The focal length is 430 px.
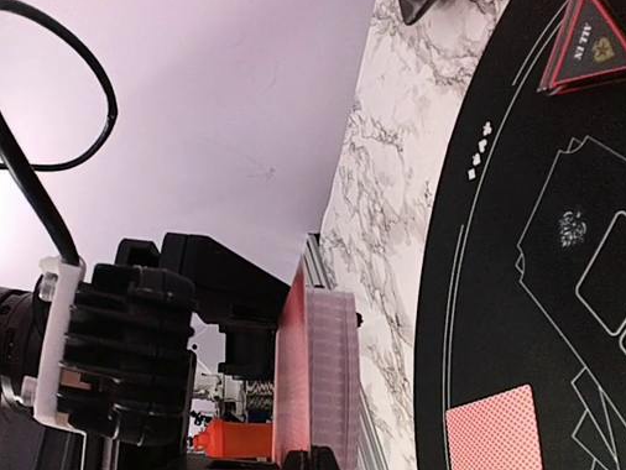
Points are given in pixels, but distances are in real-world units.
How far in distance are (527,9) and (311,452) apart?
0.258m

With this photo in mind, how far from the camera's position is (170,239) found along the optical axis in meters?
0.157

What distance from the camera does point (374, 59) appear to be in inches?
18.50

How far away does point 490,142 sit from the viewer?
0.252m

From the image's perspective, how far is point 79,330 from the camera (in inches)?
2.90

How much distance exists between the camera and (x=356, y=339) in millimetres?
129

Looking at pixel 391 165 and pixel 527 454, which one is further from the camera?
pixel 391 165

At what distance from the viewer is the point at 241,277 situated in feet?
0.530

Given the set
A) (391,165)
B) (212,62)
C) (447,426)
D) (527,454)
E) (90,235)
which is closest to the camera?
(527,454)

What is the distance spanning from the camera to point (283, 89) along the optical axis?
572 millimetres

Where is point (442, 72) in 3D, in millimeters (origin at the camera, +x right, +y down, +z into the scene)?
(104, -132, 318)

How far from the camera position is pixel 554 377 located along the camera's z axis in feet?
0.588

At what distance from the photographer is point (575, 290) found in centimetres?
17.5

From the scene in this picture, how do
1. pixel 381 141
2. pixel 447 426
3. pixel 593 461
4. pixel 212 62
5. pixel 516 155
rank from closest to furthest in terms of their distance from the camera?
pixel 593 461, pixel 516 155, pixel 447 426, pixel 381 141, pixel 212 62

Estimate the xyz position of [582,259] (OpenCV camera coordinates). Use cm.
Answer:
(12.7, 1.0, 17.4)

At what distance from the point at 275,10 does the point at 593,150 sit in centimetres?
45.5

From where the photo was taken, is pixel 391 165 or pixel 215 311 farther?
pixel 391 165

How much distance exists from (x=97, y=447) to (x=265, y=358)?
0.367 metres

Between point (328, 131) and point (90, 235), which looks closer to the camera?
point (328, 131)

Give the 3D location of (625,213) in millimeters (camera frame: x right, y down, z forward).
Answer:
(134, -10, 150)

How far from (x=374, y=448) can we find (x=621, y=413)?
0.283 metres

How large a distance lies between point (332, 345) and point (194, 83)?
51.7cm

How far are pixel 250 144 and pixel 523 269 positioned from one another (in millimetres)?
479
